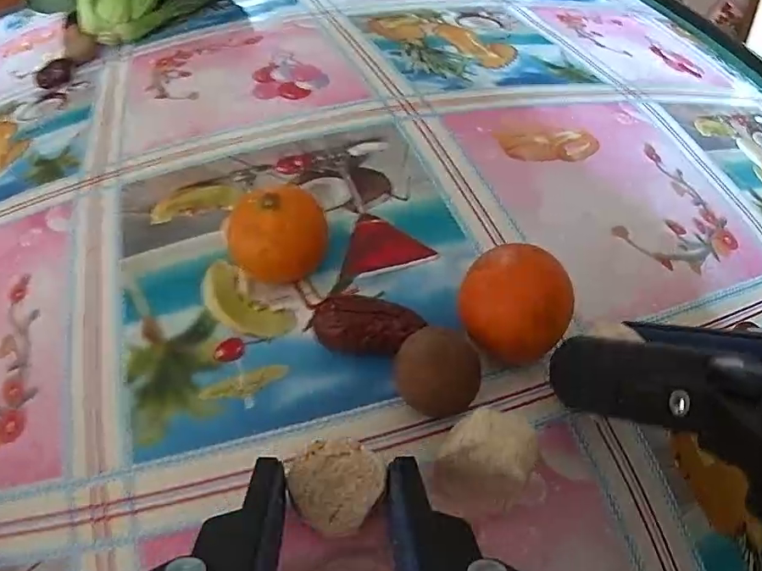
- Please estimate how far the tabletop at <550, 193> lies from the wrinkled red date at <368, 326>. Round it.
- 10 centimetres
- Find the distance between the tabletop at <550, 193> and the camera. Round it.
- 19 centimetres
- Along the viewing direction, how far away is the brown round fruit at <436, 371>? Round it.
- 13 centimetres
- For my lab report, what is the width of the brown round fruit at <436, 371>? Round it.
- 2 centimetres
